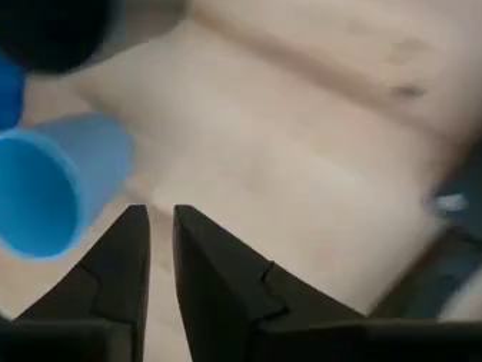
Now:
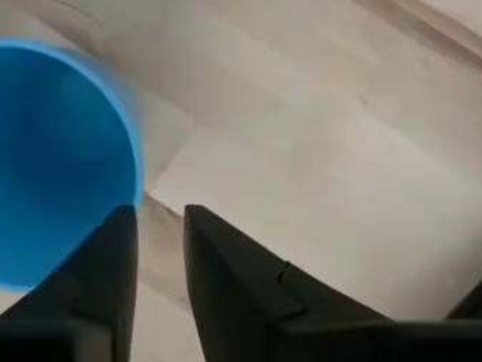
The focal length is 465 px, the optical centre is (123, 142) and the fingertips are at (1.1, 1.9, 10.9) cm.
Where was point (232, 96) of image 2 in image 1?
[196, 134]
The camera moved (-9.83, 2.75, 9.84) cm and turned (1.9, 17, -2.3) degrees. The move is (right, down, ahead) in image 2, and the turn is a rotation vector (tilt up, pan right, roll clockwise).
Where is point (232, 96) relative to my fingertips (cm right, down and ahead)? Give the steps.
Match in image 1: (196, 134)
Lens distortion: small
With the camera's turn undone = (196, 134) rotated by (-1.9, -17, 2.3) degrees = (57, 150)
Parallax in x = 57 - 232 = -175 px
Pixels from centre = 57 - 123 = -66 px
Depth = (focal length · move right - pixels from centre · move ahead) / parallax = (465 · (-9.83) - (-66) · 9.84) / (-175) = (-4570.95 - (-649.44)) / (-175) = -3921.51 / (-175) = 22.4 cm
Right of the camera = (x - centre x) · depth / focal length = (232 - 123) · 22.4 / 465 = 5.3 cm
Down from the camera = (y - centre y) · depth / focal length = (96 - 142) · 22.4 / 465 = -2.2 cm
From the fingertips = (right, down, depth) - fingertips = (5.3, -2.2, 22.4) - (1.1, 1.9, 10.9) = (4.2, -4.1, 11.5) cm
If I closed now, would that point be between the fingertips? no
